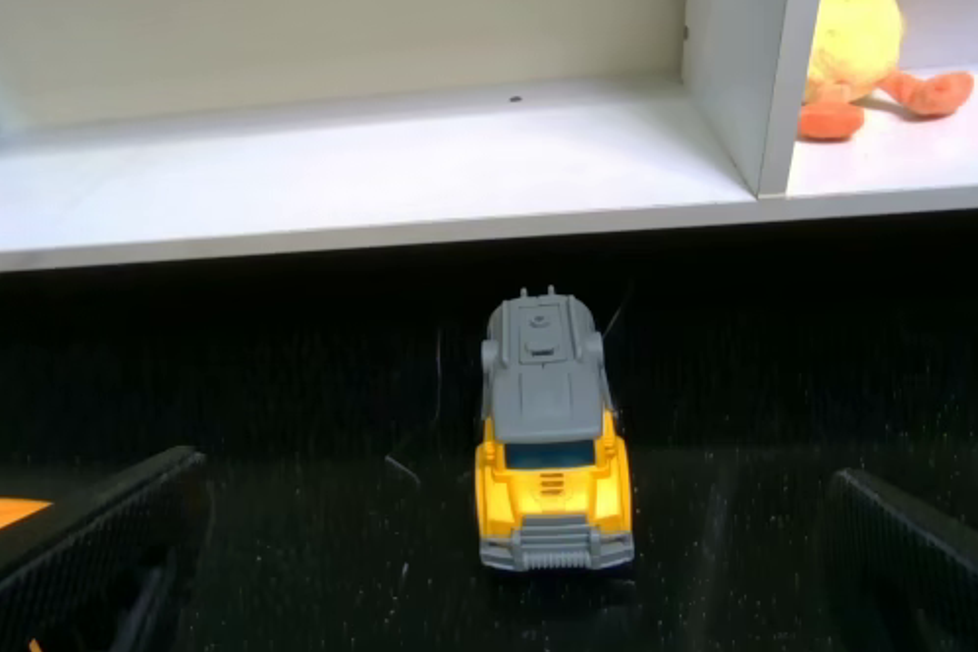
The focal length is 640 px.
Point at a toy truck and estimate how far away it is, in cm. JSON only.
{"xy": [554, 468], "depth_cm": 22.6}
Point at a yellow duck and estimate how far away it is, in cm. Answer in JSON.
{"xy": [859, 30], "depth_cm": 31.9}
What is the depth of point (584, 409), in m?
0.226
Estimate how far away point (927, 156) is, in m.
0.295
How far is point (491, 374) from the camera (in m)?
0.253
